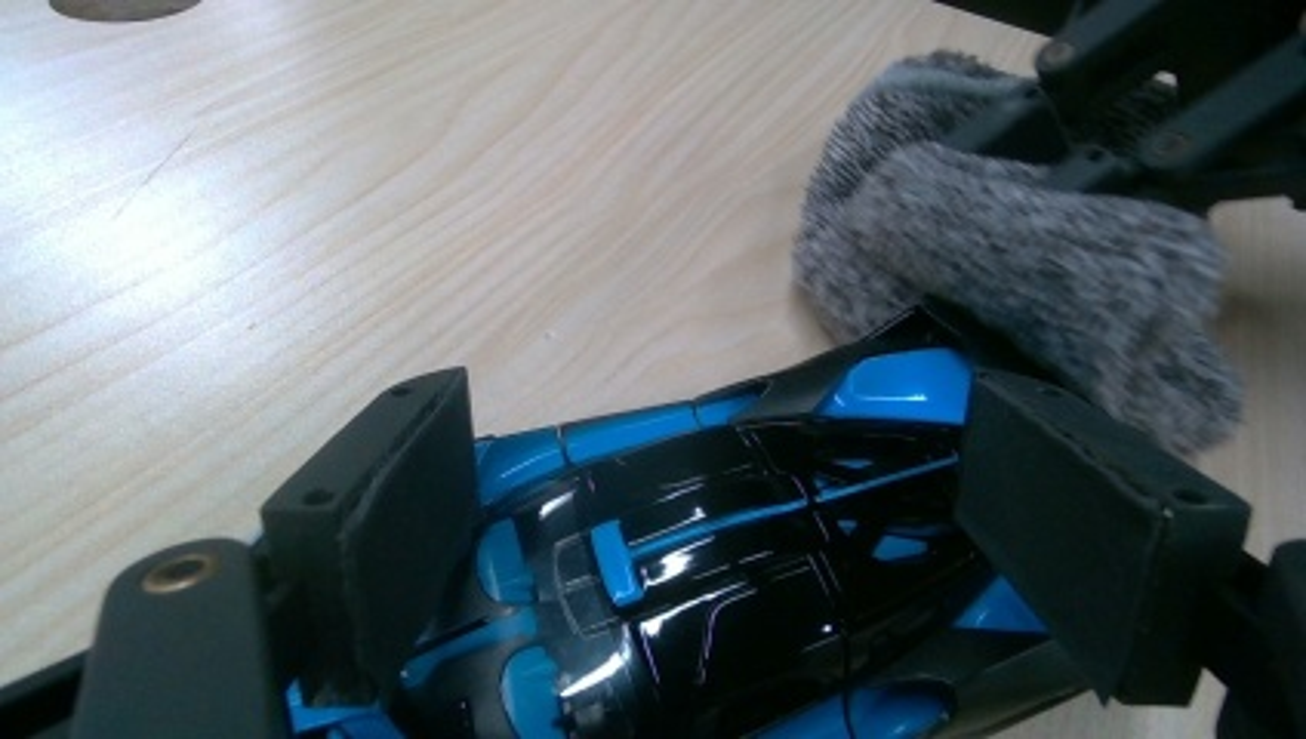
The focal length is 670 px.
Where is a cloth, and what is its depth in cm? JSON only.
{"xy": [1018, 263], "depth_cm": 12.1}
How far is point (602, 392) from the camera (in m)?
0.151
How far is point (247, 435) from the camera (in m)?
0.134
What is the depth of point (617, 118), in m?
0.229
